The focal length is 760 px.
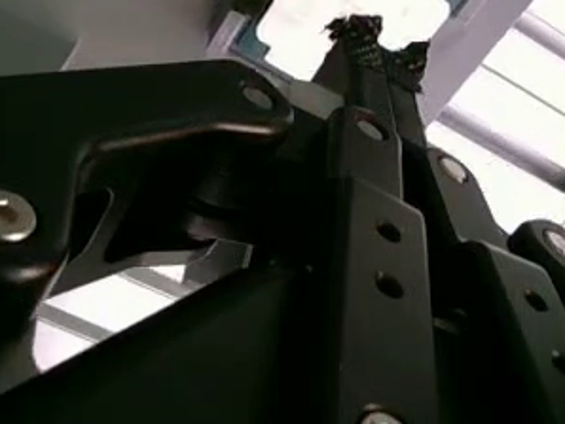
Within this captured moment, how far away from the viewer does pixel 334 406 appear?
6.7cm

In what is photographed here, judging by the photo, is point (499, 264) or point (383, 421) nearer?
point (383, 421)

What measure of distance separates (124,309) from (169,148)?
0.714 ft

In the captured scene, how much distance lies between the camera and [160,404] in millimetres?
68

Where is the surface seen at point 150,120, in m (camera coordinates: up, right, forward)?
(0.012, -0.017, 0.098)

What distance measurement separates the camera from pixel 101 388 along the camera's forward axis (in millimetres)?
67

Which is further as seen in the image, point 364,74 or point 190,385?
point 364,74

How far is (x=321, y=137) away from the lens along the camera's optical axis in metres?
0.122

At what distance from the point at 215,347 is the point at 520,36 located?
185 mm

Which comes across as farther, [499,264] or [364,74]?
[364,74]

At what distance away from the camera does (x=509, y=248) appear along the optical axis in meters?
0.121

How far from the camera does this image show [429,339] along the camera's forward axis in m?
0.081

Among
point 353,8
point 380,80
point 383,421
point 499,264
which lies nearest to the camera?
point 383,421

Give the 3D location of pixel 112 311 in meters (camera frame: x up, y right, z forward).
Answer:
(-0.039, -0.068, 0.309)

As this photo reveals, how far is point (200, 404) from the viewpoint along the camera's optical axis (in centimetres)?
7.0

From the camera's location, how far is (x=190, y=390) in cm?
7.1

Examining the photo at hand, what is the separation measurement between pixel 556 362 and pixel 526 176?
184 mm

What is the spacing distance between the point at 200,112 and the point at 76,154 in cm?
2.2

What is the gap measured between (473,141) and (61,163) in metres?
0.191

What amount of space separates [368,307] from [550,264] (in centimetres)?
4.6

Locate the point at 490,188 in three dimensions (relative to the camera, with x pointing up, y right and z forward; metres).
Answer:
(0.009, 0.074, 0.265)

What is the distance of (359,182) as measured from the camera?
10.1 cm

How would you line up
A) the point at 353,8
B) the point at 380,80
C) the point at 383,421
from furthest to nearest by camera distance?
the point at 353,8, the point at 380,80, the point at 383,421
